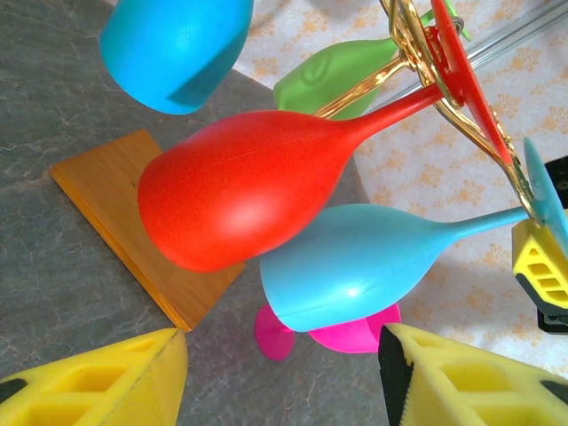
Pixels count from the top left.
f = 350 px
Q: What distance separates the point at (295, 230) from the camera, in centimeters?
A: 18.0
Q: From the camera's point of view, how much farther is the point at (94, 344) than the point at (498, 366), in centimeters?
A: 24.6
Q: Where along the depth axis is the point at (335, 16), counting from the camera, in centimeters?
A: 59.0
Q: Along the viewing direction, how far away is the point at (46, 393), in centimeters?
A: 6.2
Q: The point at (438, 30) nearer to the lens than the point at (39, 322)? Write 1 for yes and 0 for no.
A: 1
